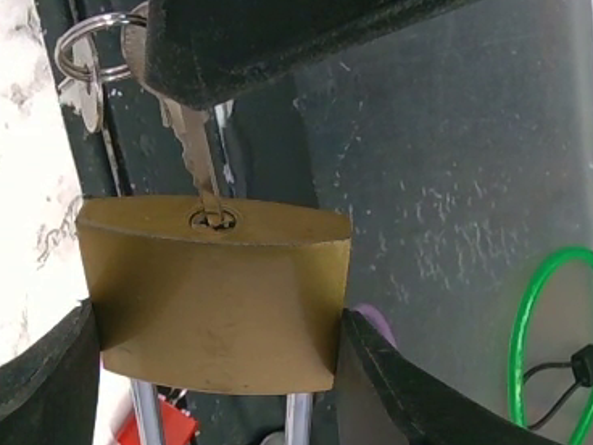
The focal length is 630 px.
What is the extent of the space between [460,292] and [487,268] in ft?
0.13

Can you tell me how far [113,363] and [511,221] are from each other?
1.553ft

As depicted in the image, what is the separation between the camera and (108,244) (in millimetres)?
127

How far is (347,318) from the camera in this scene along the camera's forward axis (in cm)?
13.7

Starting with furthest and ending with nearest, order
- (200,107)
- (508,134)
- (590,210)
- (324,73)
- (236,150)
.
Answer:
(590,210)
(508,134)
(324,73)
(236,150)
(200,107)

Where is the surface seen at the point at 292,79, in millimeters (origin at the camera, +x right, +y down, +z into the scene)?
(-3, -88, 395)

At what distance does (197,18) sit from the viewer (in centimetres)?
9.5

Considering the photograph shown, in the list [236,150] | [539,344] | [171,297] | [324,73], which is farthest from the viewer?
[539,344]

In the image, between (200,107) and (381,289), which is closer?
(200,107)

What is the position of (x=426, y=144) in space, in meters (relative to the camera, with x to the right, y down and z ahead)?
(0.096, -0.058, 0.480)

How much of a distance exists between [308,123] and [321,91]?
24mm

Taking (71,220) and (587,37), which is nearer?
(71,220)

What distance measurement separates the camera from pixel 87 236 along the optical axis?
0.13 metres

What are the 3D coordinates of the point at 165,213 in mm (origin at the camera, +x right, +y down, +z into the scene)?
(-27, -2, 130)

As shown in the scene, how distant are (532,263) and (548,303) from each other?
0.160 feet

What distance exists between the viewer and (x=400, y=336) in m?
0.47

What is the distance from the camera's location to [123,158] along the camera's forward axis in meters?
0.33

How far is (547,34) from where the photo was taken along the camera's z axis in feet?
1.92

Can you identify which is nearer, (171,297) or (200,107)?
(200,107)

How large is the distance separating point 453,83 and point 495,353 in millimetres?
232

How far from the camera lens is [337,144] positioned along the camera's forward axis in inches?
16.60

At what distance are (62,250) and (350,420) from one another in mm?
225

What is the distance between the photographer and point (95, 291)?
0.442 feet
